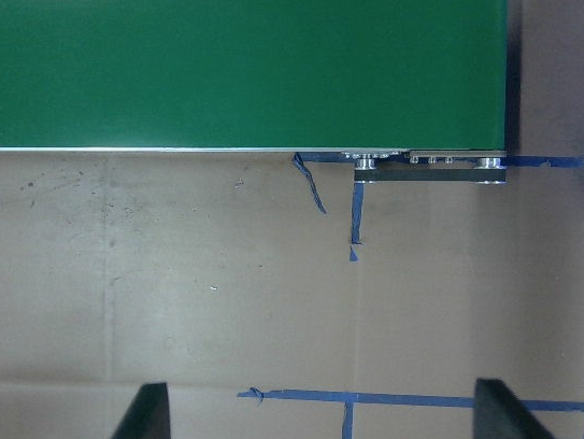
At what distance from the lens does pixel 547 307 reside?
492 mm

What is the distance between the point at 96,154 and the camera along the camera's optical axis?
49.4 centimetres

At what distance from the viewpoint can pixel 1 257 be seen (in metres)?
0.51

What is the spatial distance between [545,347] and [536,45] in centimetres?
29.0

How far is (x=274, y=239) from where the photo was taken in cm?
49.5

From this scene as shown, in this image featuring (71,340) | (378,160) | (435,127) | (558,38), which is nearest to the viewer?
(435,127)

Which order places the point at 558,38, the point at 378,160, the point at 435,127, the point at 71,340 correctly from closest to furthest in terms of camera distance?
the point at 435,127 < the point at 378,160 < the point at 558,38 < the point at 71,340

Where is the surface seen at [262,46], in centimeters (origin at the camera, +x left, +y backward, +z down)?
(2.4, -41.3, -14.3)

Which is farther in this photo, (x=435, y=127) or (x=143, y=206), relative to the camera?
(x=143, y=206)

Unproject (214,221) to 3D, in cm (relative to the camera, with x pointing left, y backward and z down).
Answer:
(7.7, -49.6, 0.2)

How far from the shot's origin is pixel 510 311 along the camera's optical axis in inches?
19.42

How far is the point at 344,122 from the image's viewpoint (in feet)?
1.36

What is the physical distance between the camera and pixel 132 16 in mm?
415

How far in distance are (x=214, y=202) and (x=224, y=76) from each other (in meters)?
0.13

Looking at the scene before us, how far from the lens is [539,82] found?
0.48 meters

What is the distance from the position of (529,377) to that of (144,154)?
1.437ft

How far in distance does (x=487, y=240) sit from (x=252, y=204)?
232 millimetres

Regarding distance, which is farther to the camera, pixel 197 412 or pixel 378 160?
pixel 197 412

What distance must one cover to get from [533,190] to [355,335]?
0.22 metres

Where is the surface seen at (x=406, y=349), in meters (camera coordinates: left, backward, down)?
(-0.113, -0.499, 0.128)

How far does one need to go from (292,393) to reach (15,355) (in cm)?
28.7

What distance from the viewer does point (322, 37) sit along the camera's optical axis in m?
0.41

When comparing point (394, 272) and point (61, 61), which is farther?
point (394, 272)
